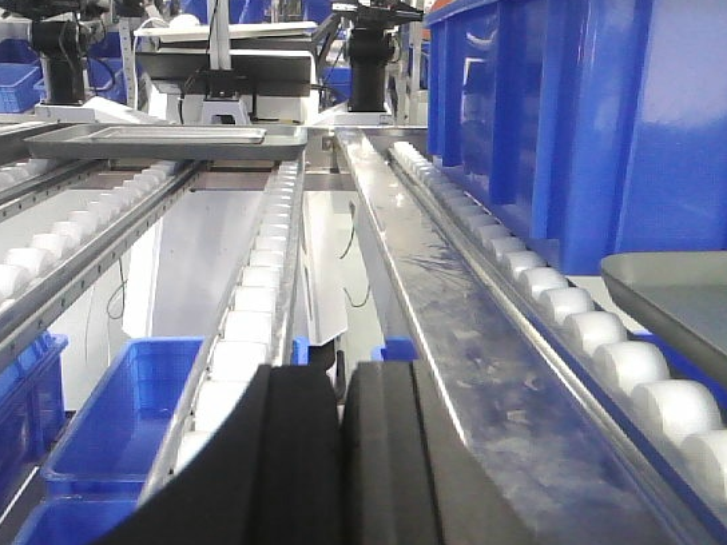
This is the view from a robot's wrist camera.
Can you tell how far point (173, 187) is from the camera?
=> 0.740 m
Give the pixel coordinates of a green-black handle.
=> I can't answer that: there isn't a green-black handle in the photo.
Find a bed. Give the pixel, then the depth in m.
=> I don't see any bed in this image.
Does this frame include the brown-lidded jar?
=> nope
